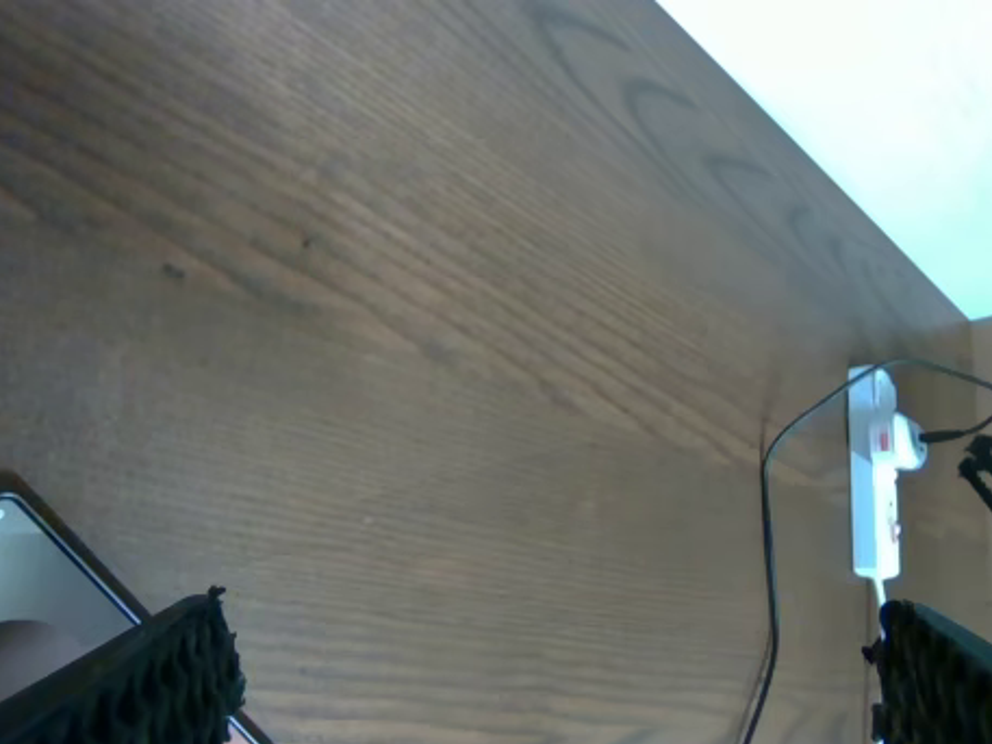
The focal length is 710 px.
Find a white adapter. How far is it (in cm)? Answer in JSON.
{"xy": [884, 443], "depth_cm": 66.5}
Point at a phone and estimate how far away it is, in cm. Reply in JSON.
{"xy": [7, 573], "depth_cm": 22.3}
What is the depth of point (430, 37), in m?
0.386
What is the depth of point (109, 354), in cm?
25.6
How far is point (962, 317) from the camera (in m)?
1.051
